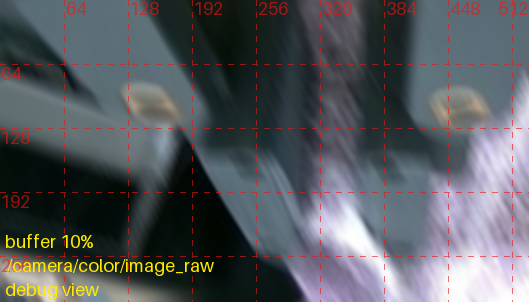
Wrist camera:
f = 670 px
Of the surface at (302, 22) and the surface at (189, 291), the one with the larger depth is the surface at (189, 291).
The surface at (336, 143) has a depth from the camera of 0.10 meters.
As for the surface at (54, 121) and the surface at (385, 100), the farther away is the surface at (54, 121).
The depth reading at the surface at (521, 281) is 0.10 meters.
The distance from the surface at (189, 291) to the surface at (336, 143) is 1.07 meters.
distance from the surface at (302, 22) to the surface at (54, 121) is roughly 1.69 meters
